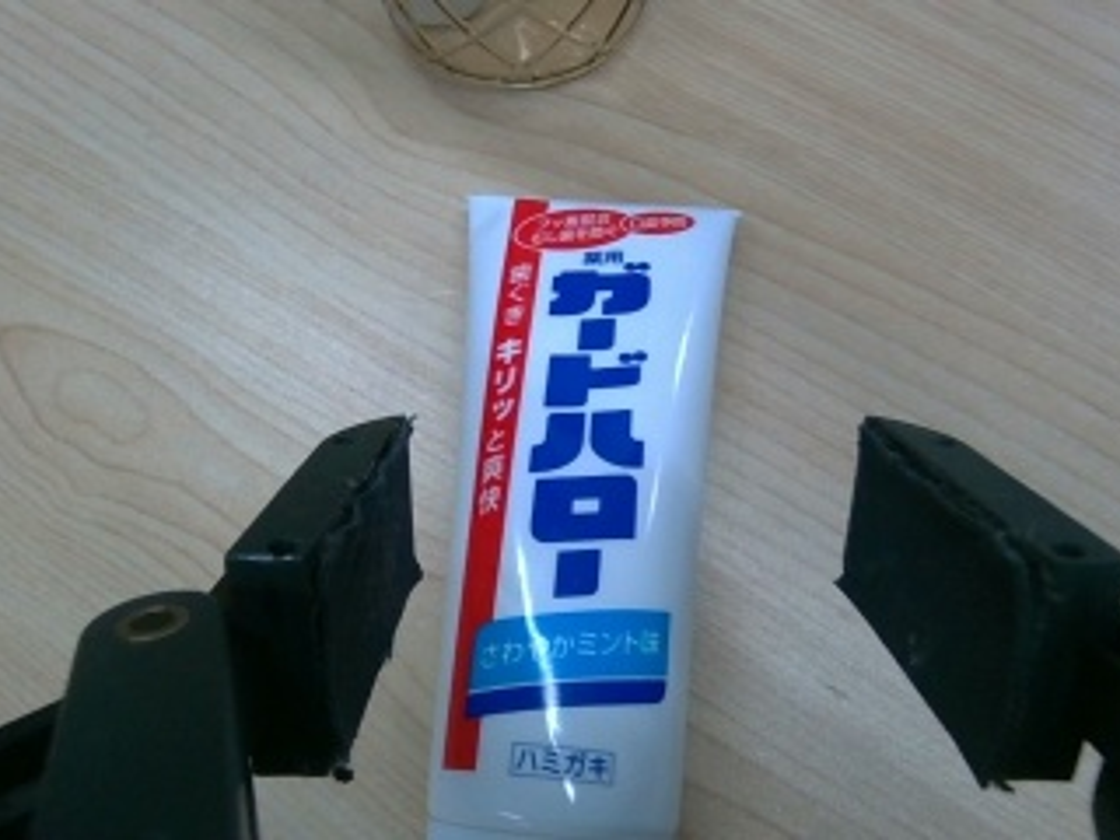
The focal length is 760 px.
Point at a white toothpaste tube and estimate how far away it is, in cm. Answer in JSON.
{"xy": [596, 274], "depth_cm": 15.5}
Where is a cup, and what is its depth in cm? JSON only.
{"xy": [502, 43], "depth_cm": 18.4}
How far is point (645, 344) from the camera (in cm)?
14.5
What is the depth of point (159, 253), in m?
0.179
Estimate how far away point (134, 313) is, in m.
0.173
